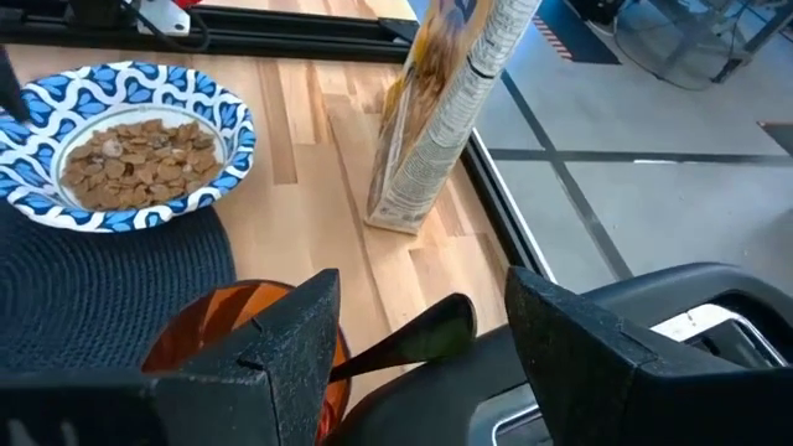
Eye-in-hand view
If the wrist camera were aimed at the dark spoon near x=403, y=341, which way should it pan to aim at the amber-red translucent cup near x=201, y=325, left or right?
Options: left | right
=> left
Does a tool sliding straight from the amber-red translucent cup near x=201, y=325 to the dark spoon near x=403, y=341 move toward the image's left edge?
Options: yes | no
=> no
